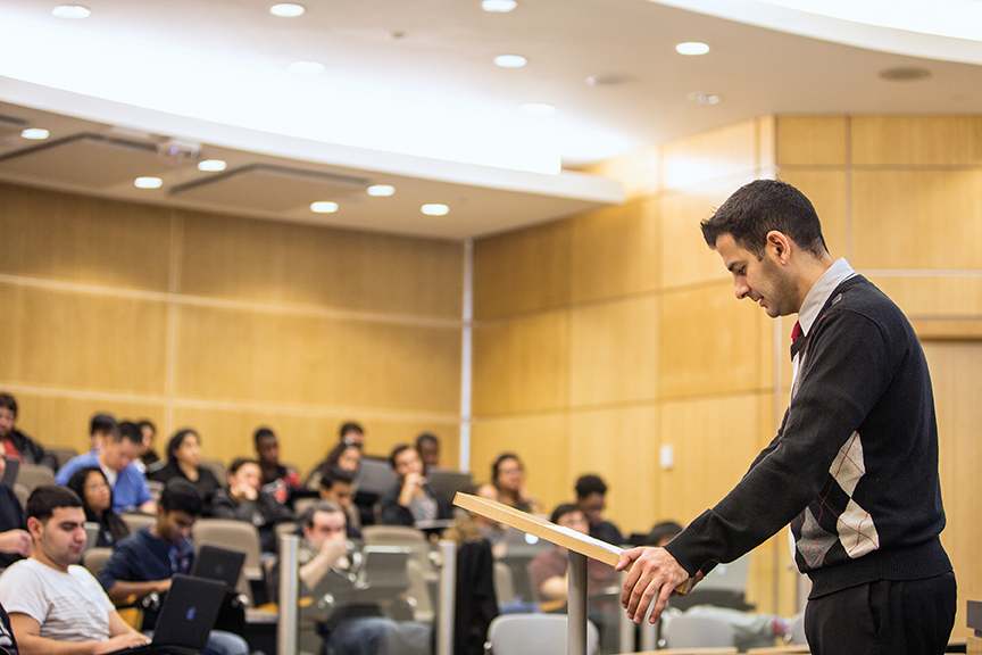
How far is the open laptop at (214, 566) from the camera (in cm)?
541.4
